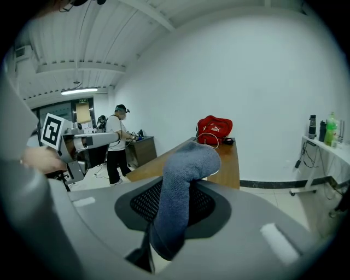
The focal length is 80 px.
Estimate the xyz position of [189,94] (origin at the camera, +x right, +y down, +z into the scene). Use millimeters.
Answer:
(201, -610, 1083)

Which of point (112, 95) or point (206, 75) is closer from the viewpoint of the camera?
point (206, 75)

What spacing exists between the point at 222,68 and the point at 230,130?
760 mm

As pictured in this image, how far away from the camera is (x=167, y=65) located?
3.753 ft

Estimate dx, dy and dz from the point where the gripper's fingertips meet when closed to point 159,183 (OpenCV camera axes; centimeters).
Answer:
(-1.1, 0.0, -1.8)

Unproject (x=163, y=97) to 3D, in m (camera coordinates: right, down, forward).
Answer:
(-0.212, -0.714, 1.368)

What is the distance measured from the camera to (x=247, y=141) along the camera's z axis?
0.796 meters

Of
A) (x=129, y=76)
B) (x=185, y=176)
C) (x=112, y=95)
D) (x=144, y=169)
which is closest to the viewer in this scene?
(x=185, y=176)

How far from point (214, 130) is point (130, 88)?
93.22 inches

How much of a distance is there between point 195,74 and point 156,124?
1108mm

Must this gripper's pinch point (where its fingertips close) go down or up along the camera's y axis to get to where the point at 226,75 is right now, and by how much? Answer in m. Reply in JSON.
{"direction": "up", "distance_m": 0.788}

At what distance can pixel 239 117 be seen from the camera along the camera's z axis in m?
0.794

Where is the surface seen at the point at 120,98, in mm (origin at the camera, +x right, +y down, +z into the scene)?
(-1923, -1404, 2438)

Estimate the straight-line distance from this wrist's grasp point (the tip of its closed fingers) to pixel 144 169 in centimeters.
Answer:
48.6

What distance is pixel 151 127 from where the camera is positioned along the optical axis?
69.17 inches

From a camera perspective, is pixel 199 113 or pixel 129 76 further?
pixel 129 76

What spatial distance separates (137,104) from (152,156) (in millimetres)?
1317

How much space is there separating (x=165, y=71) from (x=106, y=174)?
2712 mm

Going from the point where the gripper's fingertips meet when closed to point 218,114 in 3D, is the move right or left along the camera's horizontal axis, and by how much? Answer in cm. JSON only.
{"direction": "right", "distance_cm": 53.9}

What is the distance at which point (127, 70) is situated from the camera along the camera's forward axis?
189.8 cm

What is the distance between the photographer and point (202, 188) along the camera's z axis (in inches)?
2.90

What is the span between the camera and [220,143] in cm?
77.2

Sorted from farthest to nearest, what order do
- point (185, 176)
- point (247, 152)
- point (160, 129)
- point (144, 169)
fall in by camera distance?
point (160, 129), point (247, 152), point (144, 169), point (185, 176)

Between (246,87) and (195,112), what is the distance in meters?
0.700

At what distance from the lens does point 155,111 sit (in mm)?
1565

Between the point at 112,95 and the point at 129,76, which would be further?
the point at 112,95

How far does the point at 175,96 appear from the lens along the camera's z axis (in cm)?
122.9
